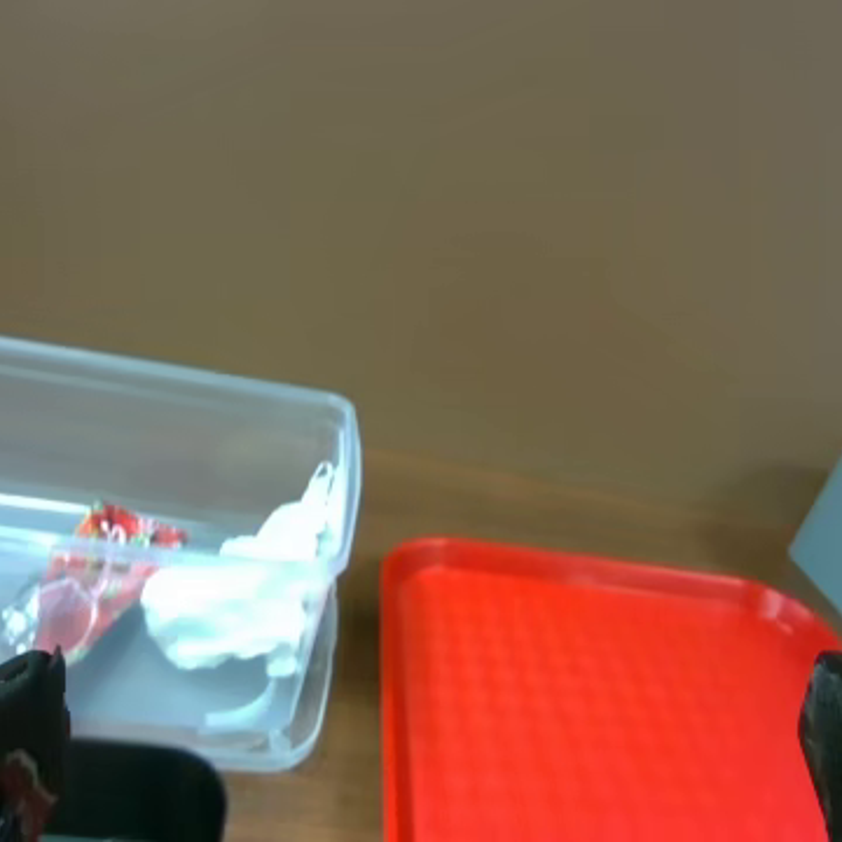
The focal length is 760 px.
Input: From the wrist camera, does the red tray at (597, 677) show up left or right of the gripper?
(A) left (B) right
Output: (B)
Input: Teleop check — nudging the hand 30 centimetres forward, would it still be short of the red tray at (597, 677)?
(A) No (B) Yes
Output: (A)
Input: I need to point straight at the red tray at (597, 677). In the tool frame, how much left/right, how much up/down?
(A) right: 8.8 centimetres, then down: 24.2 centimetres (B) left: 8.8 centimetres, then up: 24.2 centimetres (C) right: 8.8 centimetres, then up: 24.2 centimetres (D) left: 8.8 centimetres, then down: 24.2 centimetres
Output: (A)
